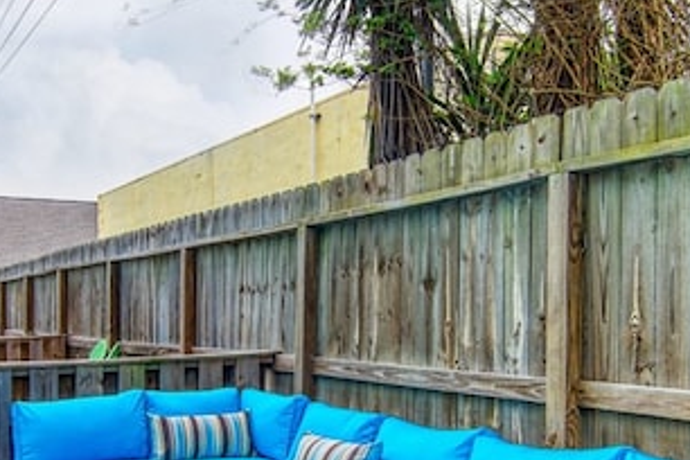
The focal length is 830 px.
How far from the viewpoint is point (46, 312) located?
9.81 m

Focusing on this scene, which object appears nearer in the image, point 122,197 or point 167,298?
point 167,298

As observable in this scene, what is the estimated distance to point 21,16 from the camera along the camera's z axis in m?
13.7

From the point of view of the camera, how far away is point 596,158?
10.9 feet

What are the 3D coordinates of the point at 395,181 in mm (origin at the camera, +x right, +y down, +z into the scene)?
(263, -244, 4476)

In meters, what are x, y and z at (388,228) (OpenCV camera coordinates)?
(0.23, 0.00, 4.56)

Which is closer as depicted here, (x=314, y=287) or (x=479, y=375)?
(x=479, y=375)

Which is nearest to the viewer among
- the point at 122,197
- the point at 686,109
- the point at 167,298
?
the point at 686,109

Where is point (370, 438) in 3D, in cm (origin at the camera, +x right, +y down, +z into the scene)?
(12, 96, 376)

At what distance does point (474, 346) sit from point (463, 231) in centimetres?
56

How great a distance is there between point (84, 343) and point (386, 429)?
18.1ft

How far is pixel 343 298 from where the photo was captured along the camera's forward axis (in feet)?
16.0

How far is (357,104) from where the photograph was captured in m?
9.17

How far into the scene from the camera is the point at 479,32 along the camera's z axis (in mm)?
4805

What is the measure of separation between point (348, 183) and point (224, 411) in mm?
1491

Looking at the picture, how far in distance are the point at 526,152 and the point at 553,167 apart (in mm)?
191

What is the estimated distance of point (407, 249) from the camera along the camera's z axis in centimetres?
443

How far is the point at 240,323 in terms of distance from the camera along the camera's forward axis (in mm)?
5839

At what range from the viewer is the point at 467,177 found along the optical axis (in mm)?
3982

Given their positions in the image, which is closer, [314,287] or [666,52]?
[666,52]

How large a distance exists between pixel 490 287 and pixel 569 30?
129 centimetres

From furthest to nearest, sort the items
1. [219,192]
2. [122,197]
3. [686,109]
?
1. [122,197]
2. [219,192]
3. [686,109]

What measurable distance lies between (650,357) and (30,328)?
8.83 metres
